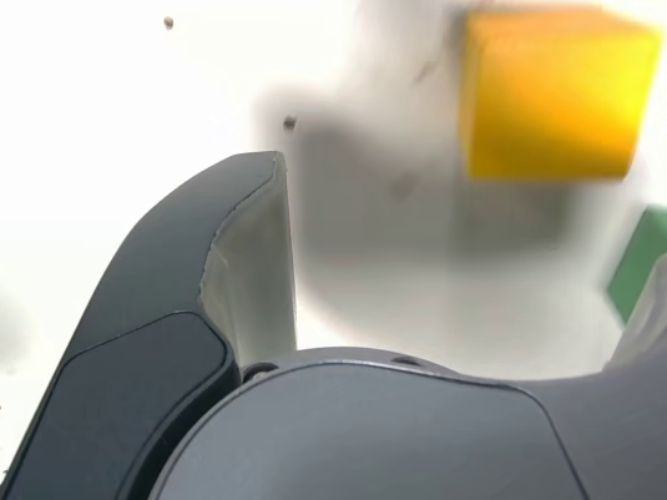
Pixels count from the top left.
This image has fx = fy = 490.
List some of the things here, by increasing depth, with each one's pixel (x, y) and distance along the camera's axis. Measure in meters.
gray metal part: [343, 430], 0.053 m
yellow cube: [555, 94], 0.123 m

